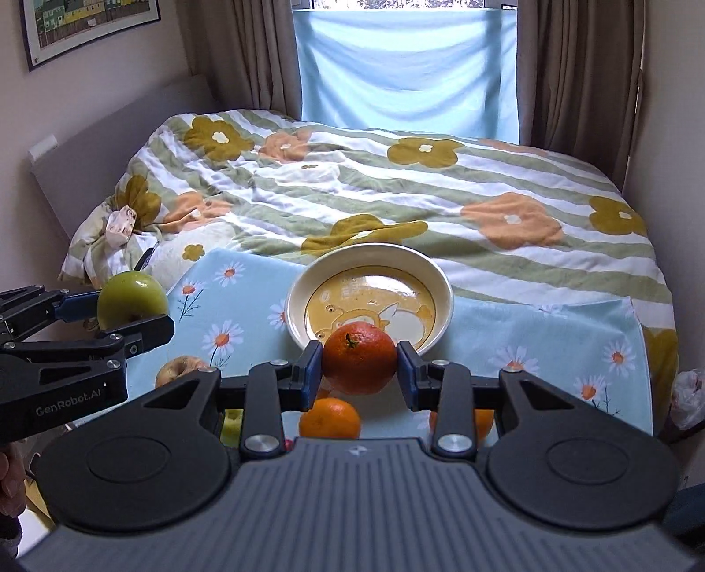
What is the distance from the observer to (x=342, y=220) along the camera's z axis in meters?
0.91

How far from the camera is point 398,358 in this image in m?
0.13

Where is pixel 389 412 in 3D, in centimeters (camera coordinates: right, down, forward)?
(3.4, 14.6, 32.0)

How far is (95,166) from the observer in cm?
99.5

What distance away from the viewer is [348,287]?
44.7 cm

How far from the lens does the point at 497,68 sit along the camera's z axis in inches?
47.81

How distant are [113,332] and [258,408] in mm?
117

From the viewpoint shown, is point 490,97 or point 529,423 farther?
point 490,97

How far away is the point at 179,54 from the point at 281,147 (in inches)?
37.59

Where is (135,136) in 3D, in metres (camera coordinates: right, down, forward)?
(-1.005, -0.616, 1.146)

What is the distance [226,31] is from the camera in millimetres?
1270

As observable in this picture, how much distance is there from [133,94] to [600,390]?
191.4cm

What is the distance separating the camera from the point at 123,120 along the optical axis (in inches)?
42.44

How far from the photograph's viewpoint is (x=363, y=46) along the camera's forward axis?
135.0 cm

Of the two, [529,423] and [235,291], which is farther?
[235,291]

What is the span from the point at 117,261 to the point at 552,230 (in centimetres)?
133.5

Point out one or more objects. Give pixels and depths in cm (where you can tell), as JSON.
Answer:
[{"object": "pale orange", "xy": [330, 418], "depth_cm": 27.4}, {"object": "flowered quilt", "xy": [396, 185], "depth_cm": 100.6}, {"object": "daisy cloth", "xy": [529, 334], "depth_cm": 36.4}, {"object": "brownish apple", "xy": [178, 367]}]

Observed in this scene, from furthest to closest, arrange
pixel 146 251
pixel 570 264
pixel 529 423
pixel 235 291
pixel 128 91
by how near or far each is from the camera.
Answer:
pixel 128 91, pixel 146 251, pixel 570 264, pixel 235 291, pixel 529 423
